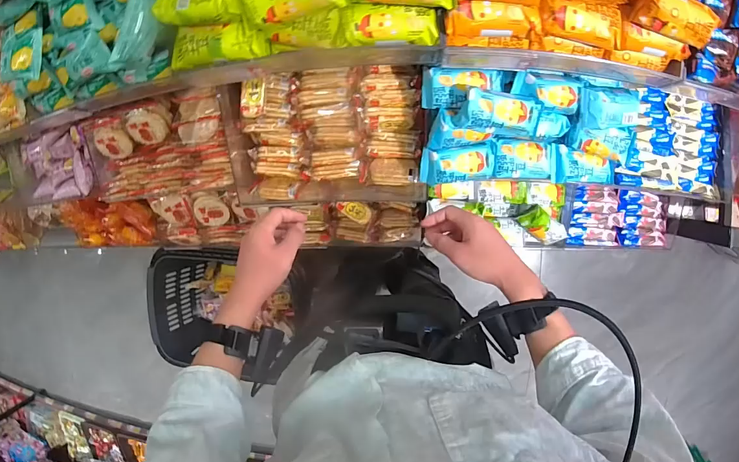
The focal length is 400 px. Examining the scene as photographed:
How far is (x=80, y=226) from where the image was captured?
31.80 inches

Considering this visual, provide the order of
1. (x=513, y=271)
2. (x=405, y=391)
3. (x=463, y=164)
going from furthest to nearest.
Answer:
(x=463, y=164), (x=513, y=271), (x=405, y=391)

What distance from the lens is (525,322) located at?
426 millimetres

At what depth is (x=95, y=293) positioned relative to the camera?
151.8cm

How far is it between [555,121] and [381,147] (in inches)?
10.50

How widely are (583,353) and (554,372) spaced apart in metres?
0.038

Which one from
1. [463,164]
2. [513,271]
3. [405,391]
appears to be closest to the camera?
[405,391]

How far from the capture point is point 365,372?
0.391 m

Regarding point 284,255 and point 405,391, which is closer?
point 405,391

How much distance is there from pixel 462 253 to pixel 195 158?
1.531 feet

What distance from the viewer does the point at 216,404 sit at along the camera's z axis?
372mm

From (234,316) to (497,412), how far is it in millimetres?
306

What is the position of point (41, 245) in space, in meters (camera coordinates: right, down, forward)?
(-1.053, 0.022, 0.960)

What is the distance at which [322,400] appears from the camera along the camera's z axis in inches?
16.31

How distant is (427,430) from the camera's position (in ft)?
0.982

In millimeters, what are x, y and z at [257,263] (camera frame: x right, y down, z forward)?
(-137, 39, 470)

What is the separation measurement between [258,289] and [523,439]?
336 millimetres

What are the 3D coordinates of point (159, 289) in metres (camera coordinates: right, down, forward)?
(-0.659, 0.174, 1.115)

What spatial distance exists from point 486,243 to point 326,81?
33.0 centimetres

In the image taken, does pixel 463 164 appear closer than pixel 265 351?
No

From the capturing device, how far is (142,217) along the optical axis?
0.786 metres

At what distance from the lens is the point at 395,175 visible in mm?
616
